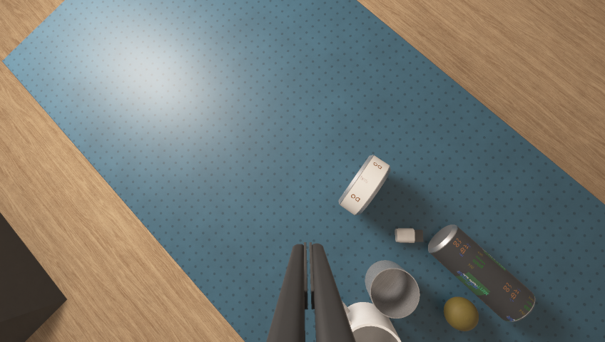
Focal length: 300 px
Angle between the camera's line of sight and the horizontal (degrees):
81°
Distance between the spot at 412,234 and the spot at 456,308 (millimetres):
107 millimeters
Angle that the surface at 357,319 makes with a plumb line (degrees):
0°
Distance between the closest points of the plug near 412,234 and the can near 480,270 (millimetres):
8 millimeters
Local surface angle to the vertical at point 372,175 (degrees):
74°
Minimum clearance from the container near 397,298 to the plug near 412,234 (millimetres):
30 millimeters
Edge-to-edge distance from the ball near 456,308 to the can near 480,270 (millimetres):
11 millimeters
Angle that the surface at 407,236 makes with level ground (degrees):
2°
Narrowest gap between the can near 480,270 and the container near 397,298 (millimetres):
42 millimeters
